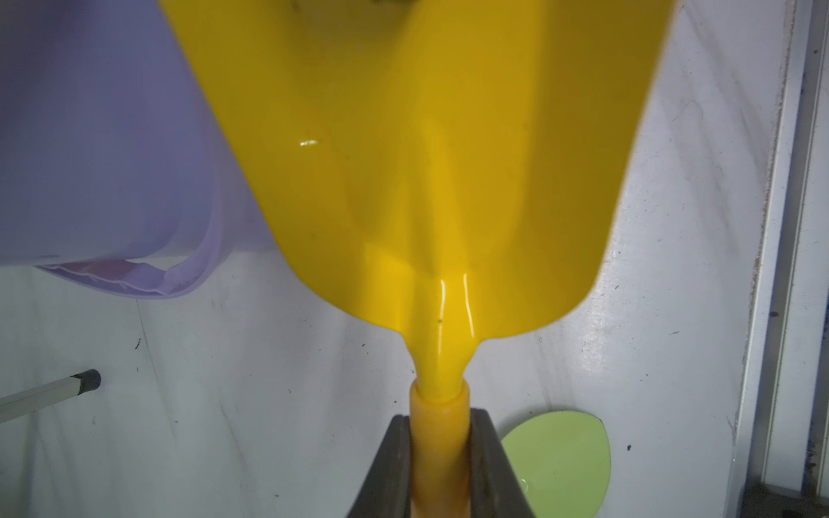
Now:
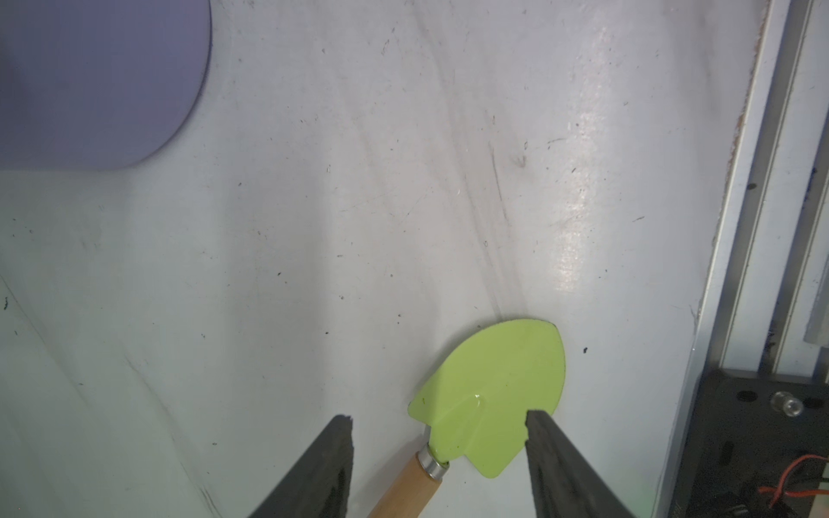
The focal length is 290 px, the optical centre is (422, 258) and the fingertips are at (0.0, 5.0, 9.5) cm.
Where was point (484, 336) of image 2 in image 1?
[535, 423]
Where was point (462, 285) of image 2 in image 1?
[517, 373]
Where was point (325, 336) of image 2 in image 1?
[393, 405]
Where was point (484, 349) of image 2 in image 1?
[536, 435]
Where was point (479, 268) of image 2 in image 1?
[534, 360]
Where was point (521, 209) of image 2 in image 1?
[572, 313]
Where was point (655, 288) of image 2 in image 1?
[692, 396]
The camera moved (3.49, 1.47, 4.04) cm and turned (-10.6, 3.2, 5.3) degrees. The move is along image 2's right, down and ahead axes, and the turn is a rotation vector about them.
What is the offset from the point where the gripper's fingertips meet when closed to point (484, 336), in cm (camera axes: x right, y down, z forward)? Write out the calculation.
Match in image 1: (535, 423)
Lens distortion: small
With the camera's turn undone = (535, 423) rotated by (10.6, -3.2, -5.3) degrees = (520, 347)
Shift in x = 520 - 484 = 36 px
Pixels from centre = 520 - 422 = 98 px
Depth = (focal length * move right - pixels from centre * move ahead) / shift = (290 * 3.49 - 98 * 4.04) / 36 = (1012.1 - 395.92) / 36 = 616.18 / 36 = 17.1 cm
Right of the camera ~ 3.7 cm
Down from the camera ~ 4.3 cm
From the fingertips = (right, down, depth) - fingertips = (3.7, 4.3, 17.1) - (0.0, 5.0, 9.5) = (3.7, -0.7, 7.6) cm
Between the fingers? no
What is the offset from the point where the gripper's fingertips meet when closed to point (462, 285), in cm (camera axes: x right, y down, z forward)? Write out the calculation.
Match in image 1: (517, 373)
Lens distortion: small
With the camera's turn undone = (517, 373) rotated by (10.6, -3.2, -5.3) degrees = (502, 305)
Shift in x = 502 - 462 = 40 px
Pixels from centre = 502 - 422 = 80 px
Depth = (focal length * move right - pixels from centre * move ahead) / shift = (290 * 3.49 - 80 * 4.04) / 40 = (1012.1 - 323.2) / 40 = 688.9 / 40 = 17.2 cm
Right of the camera = (x - centre x) * depth / focal length = (462 - 422) * 17.2 / 290 = 2.4 cm
Down from the camera = (y - centre y) * depth / focal length = (285 - 258) * 17.2 / 290 = 1.6 cm
From the fingertips = (right, down, depth) - fingertips = (2.4, 1.6, 17.2) - (0.0, 5.0, 9.5) = (2.4, -3.4, 7.7) cm
Between the fingers? no
